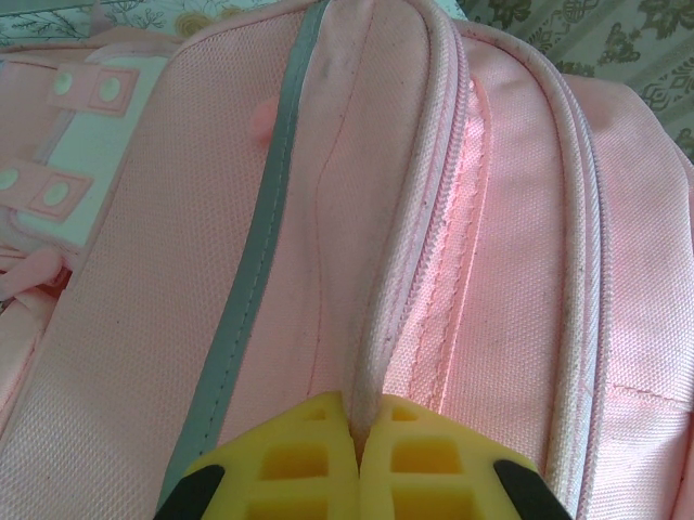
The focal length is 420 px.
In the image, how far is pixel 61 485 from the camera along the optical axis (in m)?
0.131

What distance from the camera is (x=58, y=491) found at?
0.131 m

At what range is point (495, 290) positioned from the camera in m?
0.118

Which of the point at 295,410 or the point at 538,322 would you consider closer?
the point at 295,410

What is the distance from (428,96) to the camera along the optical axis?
0.101m

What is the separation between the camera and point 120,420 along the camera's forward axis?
5.32 inches

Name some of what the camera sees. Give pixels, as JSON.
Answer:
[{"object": "grey strip", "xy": [255, 272]}]

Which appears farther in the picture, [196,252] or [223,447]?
[196,252]

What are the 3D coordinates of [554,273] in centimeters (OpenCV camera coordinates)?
(5.7, 0.4, 11.8)

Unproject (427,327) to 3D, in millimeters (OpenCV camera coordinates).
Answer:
(18, 16, 100)

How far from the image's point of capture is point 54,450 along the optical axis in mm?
133

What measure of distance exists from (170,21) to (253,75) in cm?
30.8

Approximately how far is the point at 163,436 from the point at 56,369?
4.4 cm

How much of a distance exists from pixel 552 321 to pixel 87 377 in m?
0.146

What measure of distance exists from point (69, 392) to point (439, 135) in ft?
0.461

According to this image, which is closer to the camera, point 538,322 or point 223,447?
point 223,447

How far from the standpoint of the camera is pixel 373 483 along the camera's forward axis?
0.193 feet

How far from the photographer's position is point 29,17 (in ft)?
1.108
